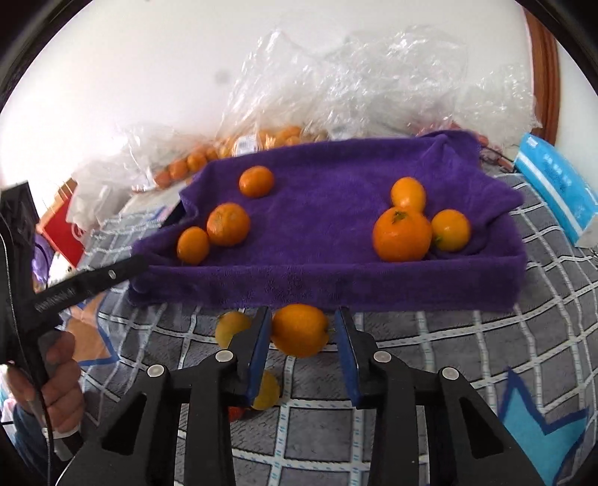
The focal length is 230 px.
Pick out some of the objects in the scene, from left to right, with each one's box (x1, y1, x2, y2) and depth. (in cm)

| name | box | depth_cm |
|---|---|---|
| purple towel | [129, 131, 527, 311] | 22.6 |
| yellow fruit | [215, 311, 251, 349] | 12.8 |
| clear plastic bag | [219, 27, 467, 155] | 21.1 |
| yellow fruit | [252, 370, 280, 410] | 10.9 |

